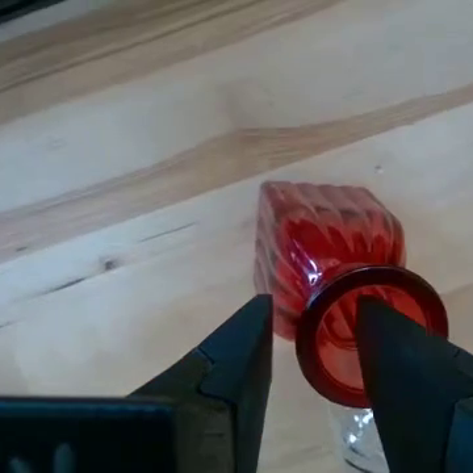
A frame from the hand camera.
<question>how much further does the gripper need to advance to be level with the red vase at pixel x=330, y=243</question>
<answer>around 18 mm</answer>
